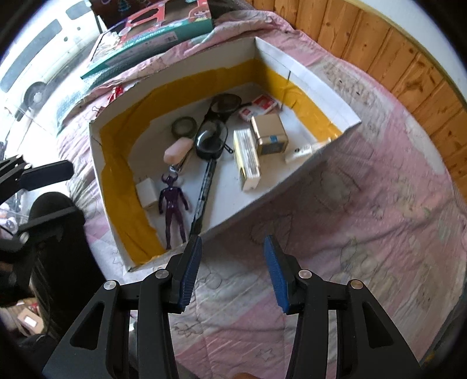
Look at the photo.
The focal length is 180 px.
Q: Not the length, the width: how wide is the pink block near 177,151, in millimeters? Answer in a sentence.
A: The real width of the pink block near 177,151 is roughly 29 millimeters.
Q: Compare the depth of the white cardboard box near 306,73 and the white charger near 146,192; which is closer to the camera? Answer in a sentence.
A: The white cardboard box near 306,73 and the white charger near 146,192 differ in depth, and the closer of them is the white cardboard box.
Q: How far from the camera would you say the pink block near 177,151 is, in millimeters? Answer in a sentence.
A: The pink block near 177,151 is at a depth of 256 millimeters.
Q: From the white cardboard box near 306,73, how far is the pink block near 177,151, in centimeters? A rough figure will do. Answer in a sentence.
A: The distance of the white cardboard box near 306,73 from the pink block near 177,151 is about 22 centimeters.
